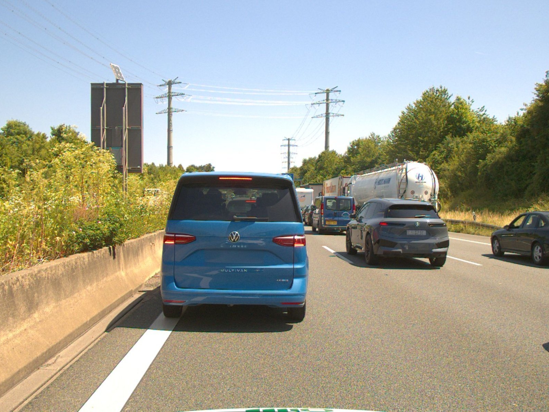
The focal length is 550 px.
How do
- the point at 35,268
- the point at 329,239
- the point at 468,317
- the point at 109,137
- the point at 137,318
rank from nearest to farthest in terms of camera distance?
the point at 35,268 < the point at 137,318 < the point at 468,317 < the point at 109,137 < the point at 329,239

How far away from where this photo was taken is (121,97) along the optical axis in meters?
13.4

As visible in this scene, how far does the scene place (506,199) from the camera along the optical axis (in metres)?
42.4

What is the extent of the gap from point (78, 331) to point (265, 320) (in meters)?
2.30

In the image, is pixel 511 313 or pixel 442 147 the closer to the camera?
pixel 511 313

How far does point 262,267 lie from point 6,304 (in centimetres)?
288

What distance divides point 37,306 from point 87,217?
2.59 meters

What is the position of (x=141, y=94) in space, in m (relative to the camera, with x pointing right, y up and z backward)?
(-3.26, 2.60, -13.43)

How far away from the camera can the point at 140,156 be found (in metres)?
13.4

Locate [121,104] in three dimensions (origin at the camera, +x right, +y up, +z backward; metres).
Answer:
(-3.73, 2.36, -13.41)

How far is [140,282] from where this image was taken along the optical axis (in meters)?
9.91

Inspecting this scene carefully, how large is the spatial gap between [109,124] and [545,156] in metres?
34.2

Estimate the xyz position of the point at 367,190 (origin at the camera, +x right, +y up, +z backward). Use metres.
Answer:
(6.01, 0.93, -35.97)

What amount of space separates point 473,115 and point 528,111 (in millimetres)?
27811

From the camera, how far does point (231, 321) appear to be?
672cm

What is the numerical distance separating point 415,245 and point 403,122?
2584 inches

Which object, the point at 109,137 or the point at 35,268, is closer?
the point at 35,268

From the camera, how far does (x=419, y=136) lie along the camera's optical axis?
222 feet

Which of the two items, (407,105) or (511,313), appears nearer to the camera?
(511,313)

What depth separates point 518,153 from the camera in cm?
4436

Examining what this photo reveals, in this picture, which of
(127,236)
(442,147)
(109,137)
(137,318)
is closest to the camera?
(137,318)

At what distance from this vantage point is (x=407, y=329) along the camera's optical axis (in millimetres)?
6862

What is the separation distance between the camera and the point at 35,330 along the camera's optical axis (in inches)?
212
